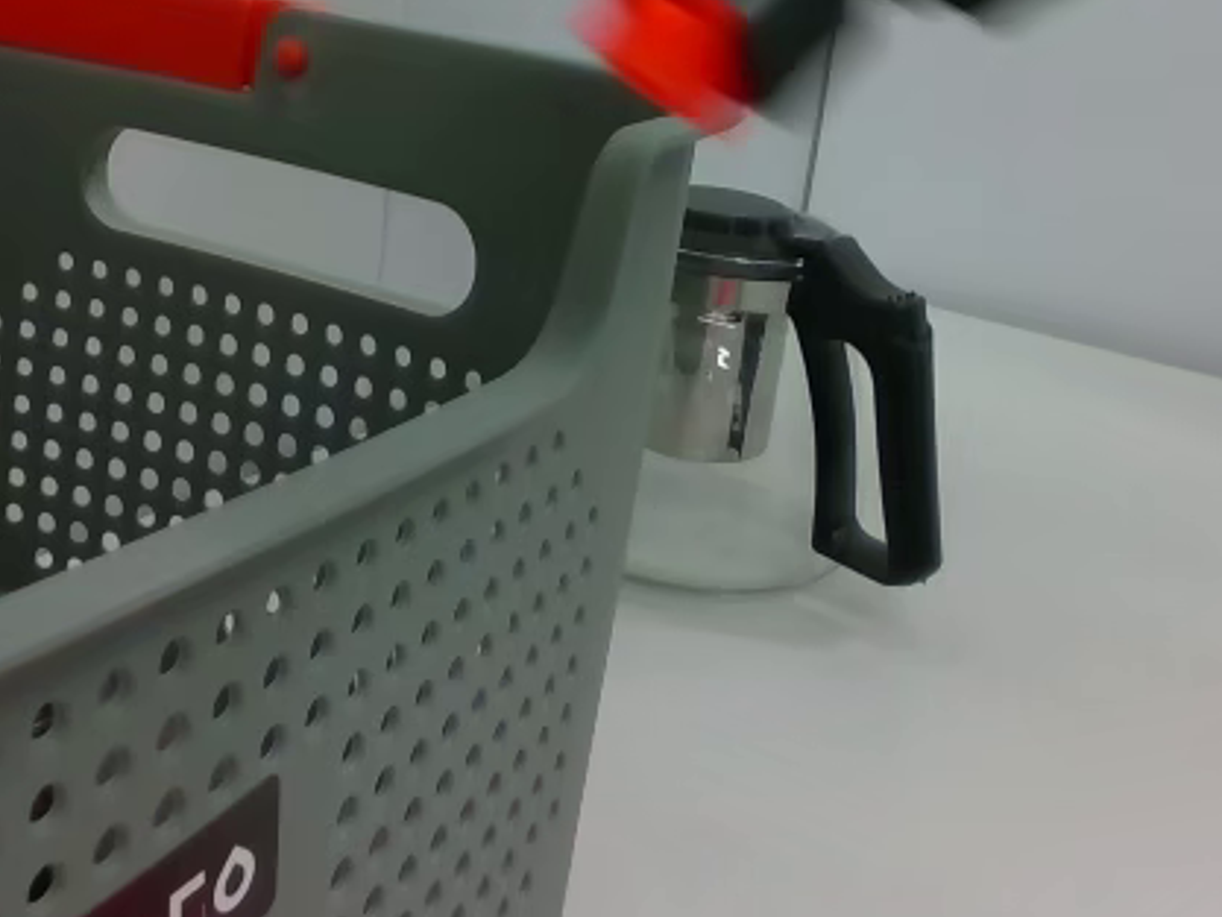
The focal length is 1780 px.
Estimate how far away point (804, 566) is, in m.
0.60
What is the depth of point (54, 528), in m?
0.47
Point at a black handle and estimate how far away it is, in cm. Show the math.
Position in the image: (848, 303)
Edges: (852, 239), (886, 583)
Span in pixels = sqrt((886 - 852)**2 + (583 - 239)**2) = 346 px
Actual span ~ 10.9 cm
Distance from the camera = focal length * actual span / span in pixels = 1780 * 10.9 / 346 = 56.1 cm
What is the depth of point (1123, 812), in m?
0.49
